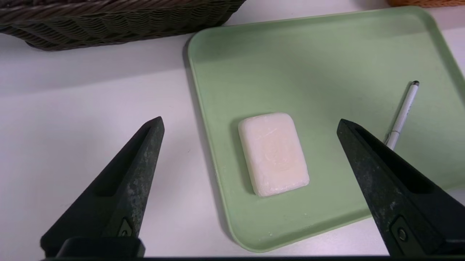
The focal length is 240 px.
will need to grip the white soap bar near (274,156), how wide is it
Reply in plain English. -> A grasp on the white soap bar near (274,156) requires a jaw opening of about 6.1 centimeters.
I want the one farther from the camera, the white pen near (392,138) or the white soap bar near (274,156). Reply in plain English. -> Of the white pen near (392,138) and the white soap bar near (274,156), the one sitting further away is the white pen.
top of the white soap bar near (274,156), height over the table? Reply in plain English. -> Measured up from the table, the highest point of the white soap bar near (274,156) is at 2.9 centimeters.
